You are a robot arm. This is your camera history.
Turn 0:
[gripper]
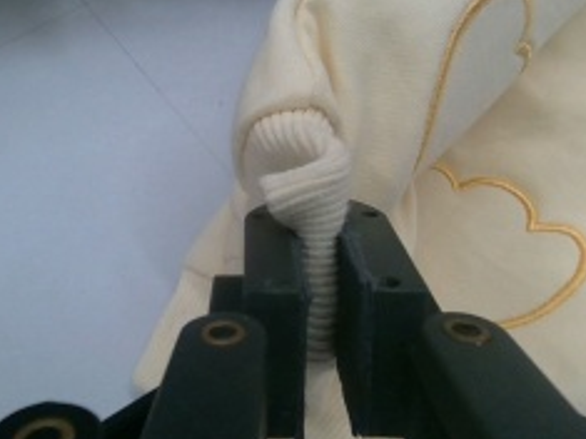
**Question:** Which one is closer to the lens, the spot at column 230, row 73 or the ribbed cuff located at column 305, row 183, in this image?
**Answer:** ribbed cuff located at column 305, row 183

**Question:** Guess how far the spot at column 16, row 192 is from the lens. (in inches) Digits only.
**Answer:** 7.8

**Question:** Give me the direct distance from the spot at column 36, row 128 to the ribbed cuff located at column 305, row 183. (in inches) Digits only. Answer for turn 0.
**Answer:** 6.6

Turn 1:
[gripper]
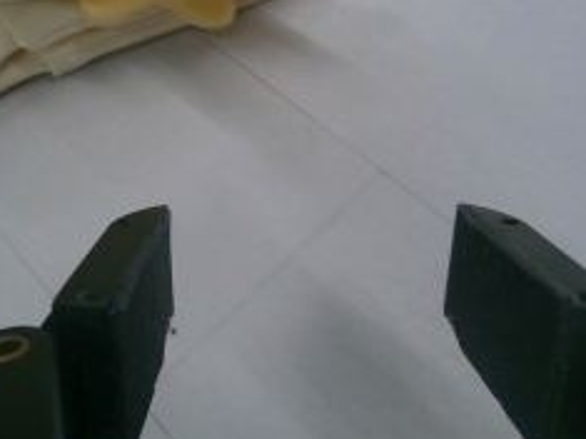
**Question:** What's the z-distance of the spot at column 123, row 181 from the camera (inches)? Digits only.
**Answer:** 6.5

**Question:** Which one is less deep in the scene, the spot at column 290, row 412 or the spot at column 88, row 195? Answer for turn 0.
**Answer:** spot at column 290, row 412

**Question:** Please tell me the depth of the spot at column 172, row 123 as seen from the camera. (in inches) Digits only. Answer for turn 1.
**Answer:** 6.9

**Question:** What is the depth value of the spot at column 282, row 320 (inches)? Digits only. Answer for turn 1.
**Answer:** 5.8

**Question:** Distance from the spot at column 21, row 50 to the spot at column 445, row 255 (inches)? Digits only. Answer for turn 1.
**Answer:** 5.9

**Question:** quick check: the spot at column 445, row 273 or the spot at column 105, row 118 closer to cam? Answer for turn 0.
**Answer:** spot at column 445, row 273

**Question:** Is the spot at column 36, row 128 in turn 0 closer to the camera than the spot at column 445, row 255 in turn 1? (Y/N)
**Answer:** N

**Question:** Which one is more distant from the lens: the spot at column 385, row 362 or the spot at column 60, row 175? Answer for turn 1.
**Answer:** spot at column 60, row 175

